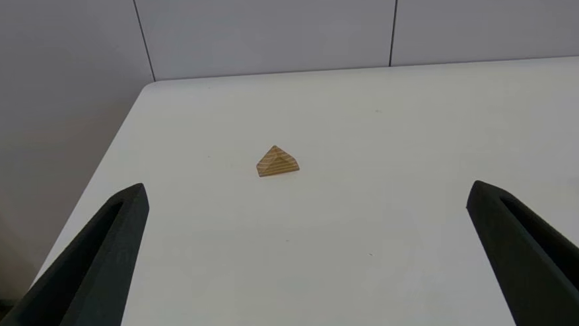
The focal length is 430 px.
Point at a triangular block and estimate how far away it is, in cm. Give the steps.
Location: (278, 163)
Opposite edges: (258, 163), (293, 156)
Span in pixels = √((293 − 258)² + (163 − 156)²) = 36 px
Physical span ≈ 4.1 cm
Distance from the camera = focal length × physical span ÷ span in pixels = 430 × 4.1 ÷ 36 = 49.0 cm
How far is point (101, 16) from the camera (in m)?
0.655
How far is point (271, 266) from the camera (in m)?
0.393
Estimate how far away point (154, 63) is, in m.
0.708
